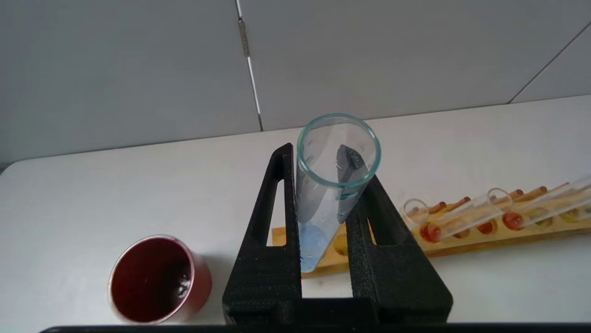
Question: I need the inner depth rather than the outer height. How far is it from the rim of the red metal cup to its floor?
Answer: Roughly 8.7 cm.

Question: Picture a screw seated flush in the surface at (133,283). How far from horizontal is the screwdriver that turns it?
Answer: Roughly 4°.

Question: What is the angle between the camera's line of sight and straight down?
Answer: Roughly 27°.

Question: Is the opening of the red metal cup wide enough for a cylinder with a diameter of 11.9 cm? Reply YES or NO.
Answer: NO.

